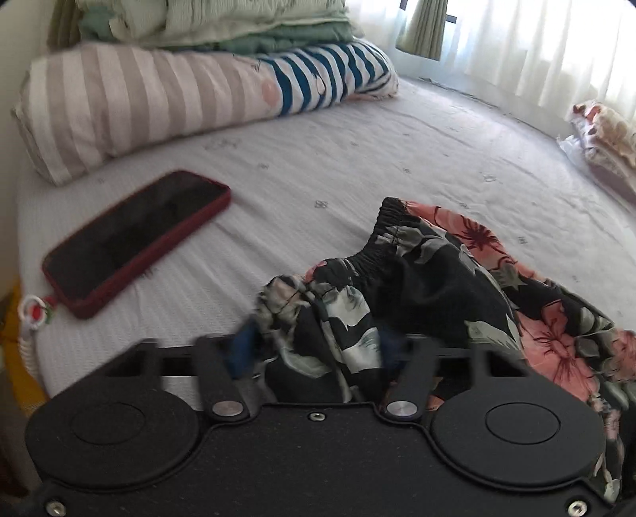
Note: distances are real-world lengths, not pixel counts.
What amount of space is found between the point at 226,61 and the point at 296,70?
0.131 m

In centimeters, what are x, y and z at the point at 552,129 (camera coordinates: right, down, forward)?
(121.4, -62.1, 107.8)

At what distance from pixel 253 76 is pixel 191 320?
35.2cm

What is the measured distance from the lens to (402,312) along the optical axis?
156mm

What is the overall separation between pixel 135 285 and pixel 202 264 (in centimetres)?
4.9

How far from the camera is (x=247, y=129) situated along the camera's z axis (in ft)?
1.261

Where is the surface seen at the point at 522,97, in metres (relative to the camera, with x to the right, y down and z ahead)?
(1.050, -0.781, 1.101)

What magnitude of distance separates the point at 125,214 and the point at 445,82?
170.4 centimetres

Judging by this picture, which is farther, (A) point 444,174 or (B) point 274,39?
(B) point 274,39

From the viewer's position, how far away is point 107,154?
0.909 feet

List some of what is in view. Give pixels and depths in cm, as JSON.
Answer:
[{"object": "striped bolster", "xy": [159, 107], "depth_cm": 27.8}, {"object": "red case", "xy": [135, 239], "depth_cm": 18.8}]

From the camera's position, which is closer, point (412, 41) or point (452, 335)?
point (452, 335)

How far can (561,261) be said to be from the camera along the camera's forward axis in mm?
263

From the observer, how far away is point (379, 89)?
25.36 inches

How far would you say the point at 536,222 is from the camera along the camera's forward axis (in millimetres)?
323

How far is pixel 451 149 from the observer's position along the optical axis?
1.542 ft

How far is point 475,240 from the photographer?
213mm

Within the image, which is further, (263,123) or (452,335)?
(263,123)
